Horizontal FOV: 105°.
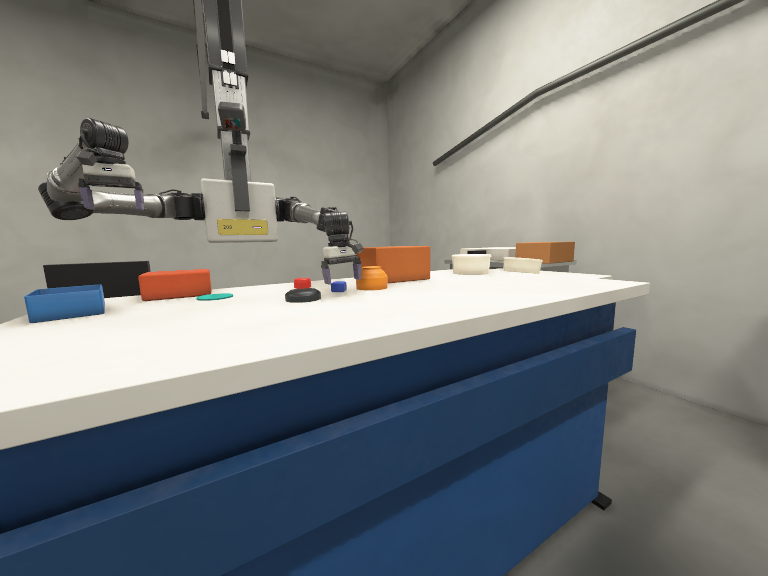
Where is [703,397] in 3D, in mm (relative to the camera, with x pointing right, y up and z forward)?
(1926, -660, 1789)

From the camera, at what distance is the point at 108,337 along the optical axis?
1.727 ft

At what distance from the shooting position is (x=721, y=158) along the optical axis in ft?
5.37

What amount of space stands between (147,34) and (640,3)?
4.35 metres

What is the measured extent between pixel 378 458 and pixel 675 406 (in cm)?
220.7

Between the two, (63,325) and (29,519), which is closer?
(29,519)

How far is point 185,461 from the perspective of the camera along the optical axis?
43.2 centimetres

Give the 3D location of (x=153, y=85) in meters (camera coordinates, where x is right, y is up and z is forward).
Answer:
(-2.460, 2.161, 3.166)

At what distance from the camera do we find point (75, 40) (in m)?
2.85

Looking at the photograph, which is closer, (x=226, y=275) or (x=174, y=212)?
(x=174, y=212)

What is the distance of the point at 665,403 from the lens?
1826 millimetres

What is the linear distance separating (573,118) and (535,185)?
527 millimetres

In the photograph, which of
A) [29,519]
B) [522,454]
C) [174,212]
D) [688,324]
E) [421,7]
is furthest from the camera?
[421,7]

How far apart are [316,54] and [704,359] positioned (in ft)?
15.73

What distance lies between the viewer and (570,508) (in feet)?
3.45

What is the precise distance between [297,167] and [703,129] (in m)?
3.83

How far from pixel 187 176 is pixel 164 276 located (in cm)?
322.3

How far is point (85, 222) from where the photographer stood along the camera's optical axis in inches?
119.22

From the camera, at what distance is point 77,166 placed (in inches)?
31.61

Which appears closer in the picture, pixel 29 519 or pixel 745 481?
pixel 29 519

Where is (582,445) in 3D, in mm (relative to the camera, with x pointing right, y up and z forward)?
(697, -553, 1042)

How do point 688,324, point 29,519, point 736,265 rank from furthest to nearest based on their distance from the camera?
point 688,324, point 736,265, point 29,519

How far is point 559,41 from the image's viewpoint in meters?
2.30
